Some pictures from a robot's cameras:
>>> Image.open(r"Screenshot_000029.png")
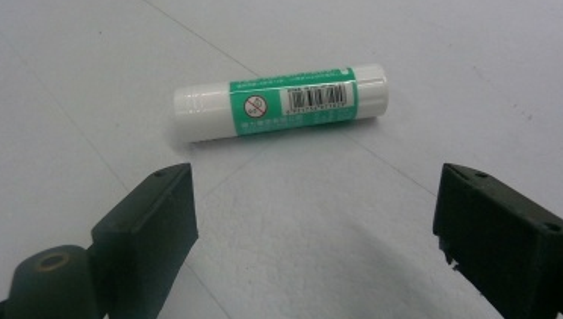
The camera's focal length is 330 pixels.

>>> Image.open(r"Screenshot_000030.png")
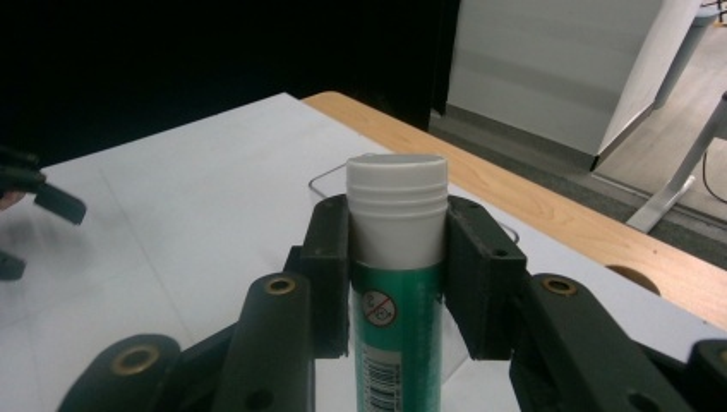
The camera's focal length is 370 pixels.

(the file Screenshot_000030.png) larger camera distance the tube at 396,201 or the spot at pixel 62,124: The spot at pixel 62,124.
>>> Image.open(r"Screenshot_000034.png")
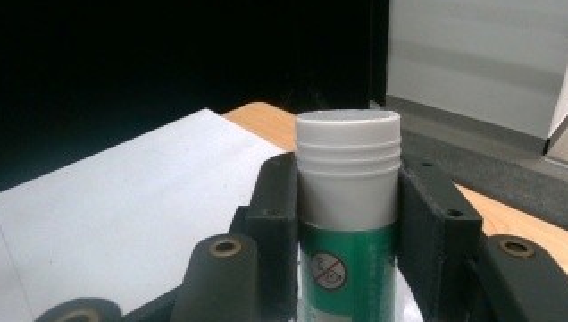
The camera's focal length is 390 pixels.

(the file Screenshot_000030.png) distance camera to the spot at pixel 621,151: 169.8 cm.
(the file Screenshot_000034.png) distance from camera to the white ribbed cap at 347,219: 8.8 cm.
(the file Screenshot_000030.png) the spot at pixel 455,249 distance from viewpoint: 9.0 cm.
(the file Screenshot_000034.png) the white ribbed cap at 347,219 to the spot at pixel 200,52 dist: 103.8 cm.
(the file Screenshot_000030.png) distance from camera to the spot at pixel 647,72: 149.8 cm.
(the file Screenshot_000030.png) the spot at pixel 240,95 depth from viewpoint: 102.7 cm.
